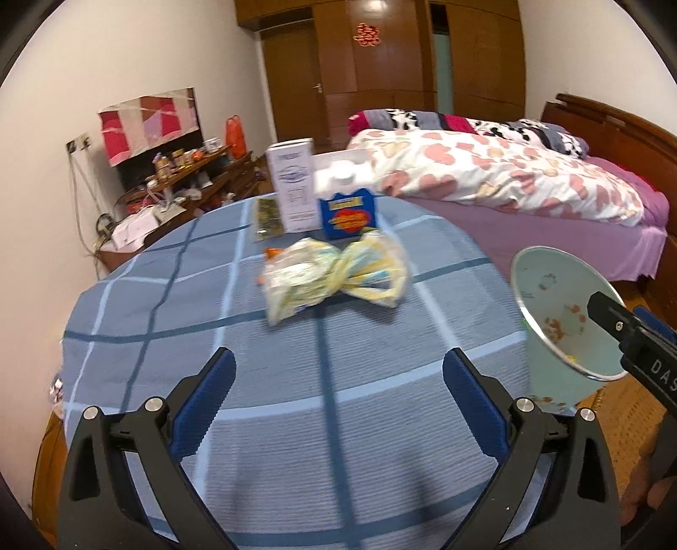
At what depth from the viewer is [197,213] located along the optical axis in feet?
4.690

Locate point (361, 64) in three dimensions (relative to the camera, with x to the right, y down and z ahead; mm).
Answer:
(264, -2537, 2317)

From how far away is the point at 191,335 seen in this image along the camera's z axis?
244mm

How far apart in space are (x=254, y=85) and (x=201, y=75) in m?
1.341

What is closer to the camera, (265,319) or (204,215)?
(265,319)

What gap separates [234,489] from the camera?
0.123m

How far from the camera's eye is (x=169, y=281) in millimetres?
320

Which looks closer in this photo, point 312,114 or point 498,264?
point 498,264

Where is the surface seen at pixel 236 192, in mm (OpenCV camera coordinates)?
(-806, -676, 1868)

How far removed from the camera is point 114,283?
0.282 meters

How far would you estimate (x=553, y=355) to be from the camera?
0.170 m

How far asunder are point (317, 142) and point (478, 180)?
340.4cm

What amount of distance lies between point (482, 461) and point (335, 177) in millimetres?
307

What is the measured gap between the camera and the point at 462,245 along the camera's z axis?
0.959 feet

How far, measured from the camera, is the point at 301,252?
23.9cm

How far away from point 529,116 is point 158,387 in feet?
13.272

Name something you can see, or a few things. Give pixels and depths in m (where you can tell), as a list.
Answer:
- small dark packet [267,216]: 0.397 m
- blue checked tablecloth [296,402]: 0.182 m
- blue tissue box [347,212]: 0.325 m
- white carton [294,186]: 0.331 m
- crumpled clear plastic bag [334,275]

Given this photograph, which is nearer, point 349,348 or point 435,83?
point 349,348
